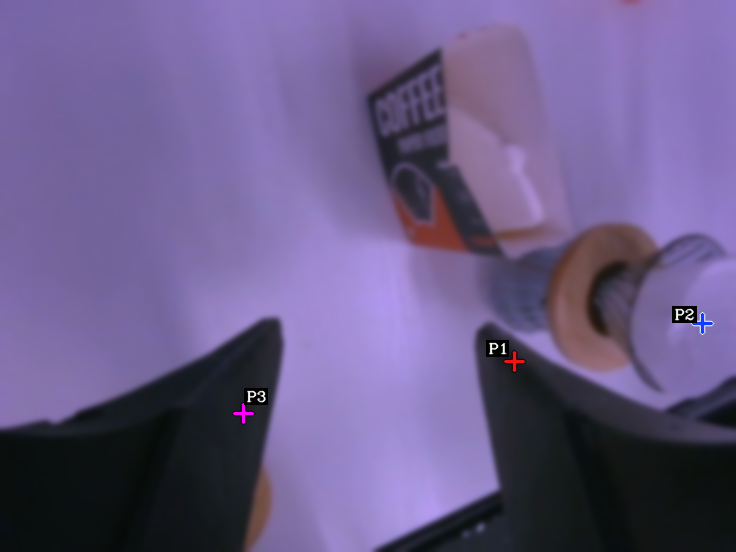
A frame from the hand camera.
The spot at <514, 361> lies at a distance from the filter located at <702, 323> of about 9.7 inches.
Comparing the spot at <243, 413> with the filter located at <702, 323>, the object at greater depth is the filter located at <702, 323>.
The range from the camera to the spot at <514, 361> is 4.2 inches.
